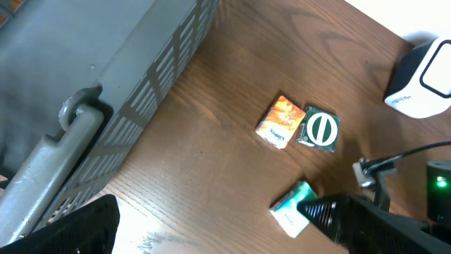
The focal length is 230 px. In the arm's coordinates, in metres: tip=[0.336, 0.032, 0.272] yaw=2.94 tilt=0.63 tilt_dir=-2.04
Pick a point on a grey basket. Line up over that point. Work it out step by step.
Grey basket: at (17, 210)
Going straight down, the gripper lands at: (193, 174)
Error right in the image: about -0.116 m
Error up in the image: about -0.011 m
Image right, in the arm's axes = (cos(yaw), sin(yaw)) = (cos(2.94), sin(2.94)) = (-0.980, 0.200)
Image up, in the arm's axes = (-sin(yaw), cos(yaw)) = (-0.200, -0.980)
Move = error right * image right + error up * image up = -0.116 * (-0.980, 0.200) + (-0.011) * (-0.200, -0.980) = (0.116, -0.012) m
New position = tip + move = (0.336, 0.032) + (0.116, -0.012) = (0.452, 0.020) m
Distance to move = sqrt(0.116^2 + (-0.012)^2) = 0.117 m
Lined up to begin with (within 0.02 m)? 0.117 >= 0.02, so no
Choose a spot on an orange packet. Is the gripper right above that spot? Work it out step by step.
Orange packet: at (280, 122)
Going straight down, the gripper lands at: (193, 174)
Error right in the image: about 0.136 m
Error up in the image: about 0.084 m
Image right, in the arm's axes = (cos(yaw), sin(yaw)) = (cos(2.94), sin(2.94)) = (-0.980, 0.200)
Image up, in the arm's axes = (-sin(yaw), cos(yaw)) = (-0.200, -0.980)
Move = error right * image right + error up * image up = 0.136 * (-0.980, 0.200) + 0.084 * (-0.200, -0.980) = (-0.150, -0.055) m
New position = tip + move = (0.336, 0.032) + (-0.150, -0.055) = (0.186, -0.023) m
Distance to move = sqrt((-0.150)^2 + (-0.055)^2) = 0.160 m
Lined up (within 0.02 m)? 0.160 >= 0.02, so no
